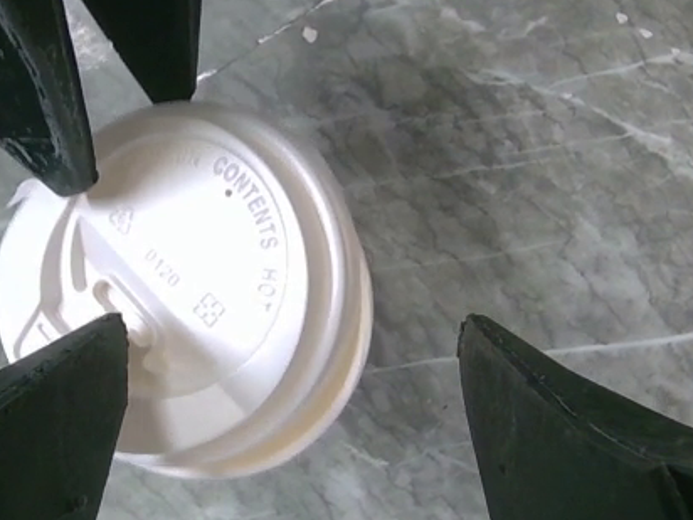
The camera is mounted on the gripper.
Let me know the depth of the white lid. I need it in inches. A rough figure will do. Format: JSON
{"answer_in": 6}
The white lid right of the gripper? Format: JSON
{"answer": false}
